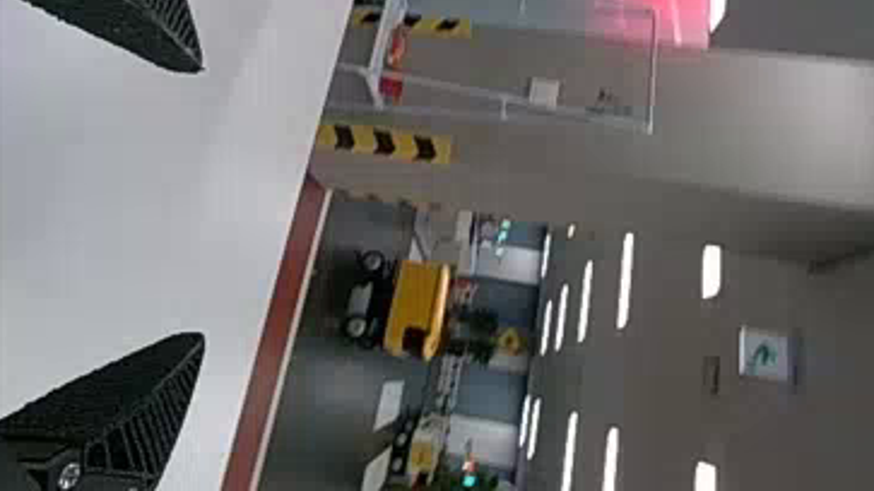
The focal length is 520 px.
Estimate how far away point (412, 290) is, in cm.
415.4
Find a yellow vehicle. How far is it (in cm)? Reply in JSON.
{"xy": [400, 292], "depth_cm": 415.6}
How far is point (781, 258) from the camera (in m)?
2.66
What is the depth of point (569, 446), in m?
7.80
